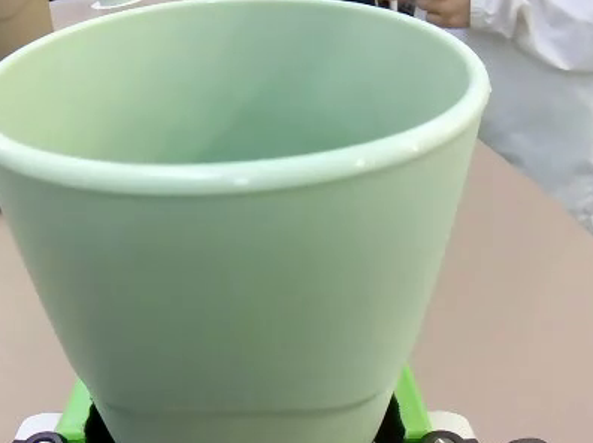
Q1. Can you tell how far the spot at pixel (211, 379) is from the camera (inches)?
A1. 2.8 in

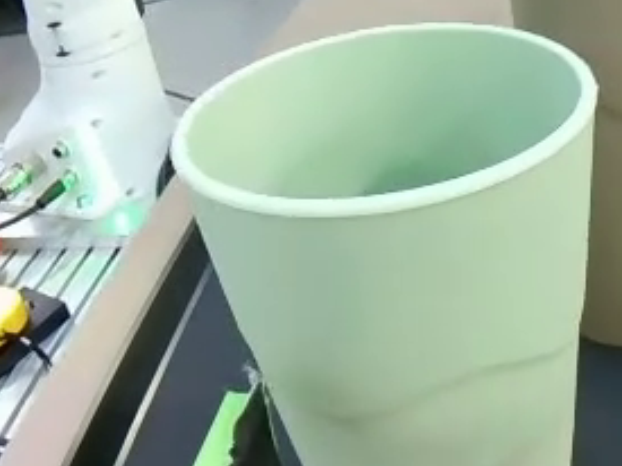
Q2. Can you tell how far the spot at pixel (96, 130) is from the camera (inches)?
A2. 29.3 in

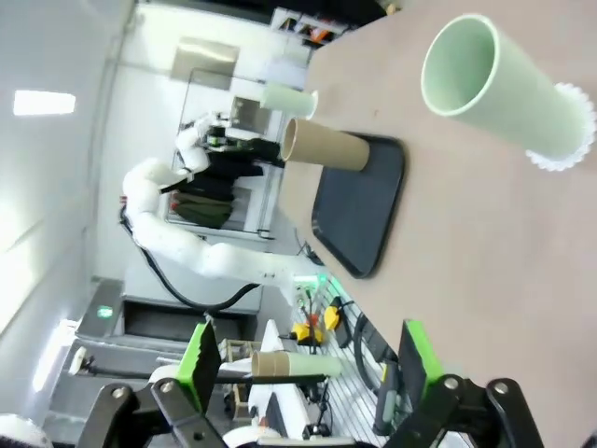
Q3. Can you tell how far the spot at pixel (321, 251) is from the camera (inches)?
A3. 31.9 in

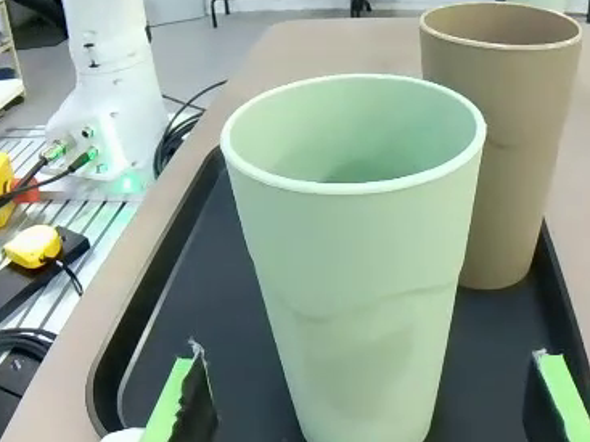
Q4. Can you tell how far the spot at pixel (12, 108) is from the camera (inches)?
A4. 116.4 in

